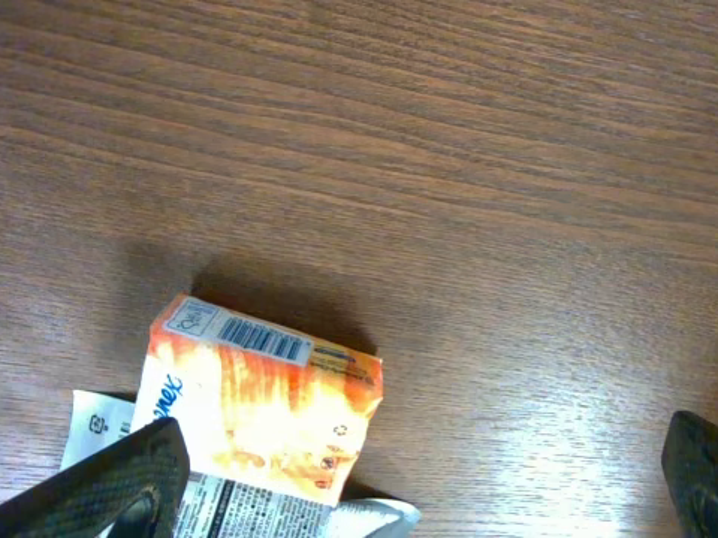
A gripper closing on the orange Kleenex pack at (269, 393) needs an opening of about 74 mm.
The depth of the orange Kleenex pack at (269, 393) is 154 mm.
